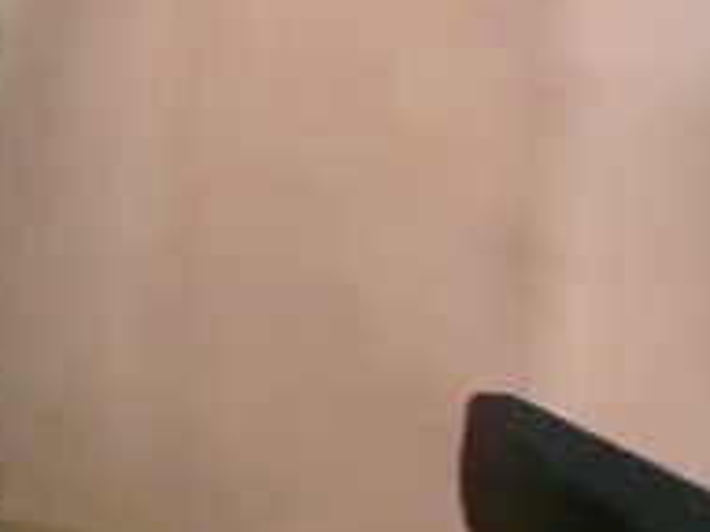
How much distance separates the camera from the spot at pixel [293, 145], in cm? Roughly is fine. 14 centimeters
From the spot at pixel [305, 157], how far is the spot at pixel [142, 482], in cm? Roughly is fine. 4 centimeters
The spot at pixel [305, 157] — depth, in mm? 141 millimeters
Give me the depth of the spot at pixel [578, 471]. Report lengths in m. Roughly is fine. 0.09 meters
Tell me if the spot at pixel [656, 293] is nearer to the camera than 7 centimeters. No
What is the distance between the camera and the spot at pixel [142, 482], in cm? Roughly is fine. 12 centimeters
